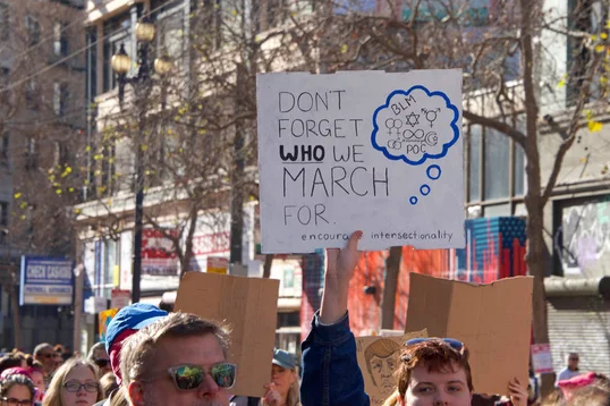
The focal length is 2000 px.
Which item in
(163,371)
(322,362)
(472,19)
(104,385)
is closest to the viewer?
(163,371)

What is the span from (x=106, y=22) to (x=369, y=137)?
187ft

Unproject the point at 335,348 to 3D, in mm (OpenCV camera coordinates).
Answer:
(85, 411, 5639)

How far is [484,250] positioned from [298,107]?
3105cm

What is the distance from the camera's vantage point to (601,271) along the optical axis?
33.8 m

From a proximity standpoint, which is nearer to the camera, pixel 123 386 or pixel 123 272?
pixel 123 386

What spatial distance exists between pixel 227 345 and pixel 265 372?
431 cm

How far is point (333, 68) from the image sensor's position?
26.3 m

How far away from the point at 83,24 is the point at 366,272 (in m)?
24.9

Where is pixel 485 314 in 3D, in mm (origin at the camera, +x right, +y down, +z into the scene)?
(824, 509, 9112)

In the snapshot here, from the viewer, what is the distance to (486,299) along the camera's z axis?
29.8 feet

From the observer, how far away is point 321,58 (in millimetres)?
26728

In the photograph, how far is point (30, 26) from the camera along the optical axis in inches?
2848

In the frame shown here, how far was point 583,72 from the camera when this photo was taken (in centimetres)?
3309

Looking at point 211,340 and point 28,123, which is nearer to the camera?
point 211,340

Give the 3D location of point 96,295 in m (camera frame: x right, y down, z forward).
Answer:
(-7.31, 3.25, 70.19)

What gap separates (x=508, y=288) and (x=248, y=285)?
1.23m

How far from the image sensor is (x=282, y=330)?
166 ft

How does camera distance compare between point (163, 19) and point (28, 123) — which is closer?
point (163, 19)

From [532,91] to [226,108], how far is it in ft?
19.7

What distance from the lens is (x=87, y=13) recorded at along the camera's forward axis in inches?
2427

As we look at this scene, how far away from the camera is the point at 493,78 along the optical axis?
28266 millimetres

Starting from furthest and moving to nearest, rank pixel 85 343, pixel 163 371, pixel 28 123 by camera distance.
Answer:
pixel 85 343, pixel 28 123, pixel 163 371
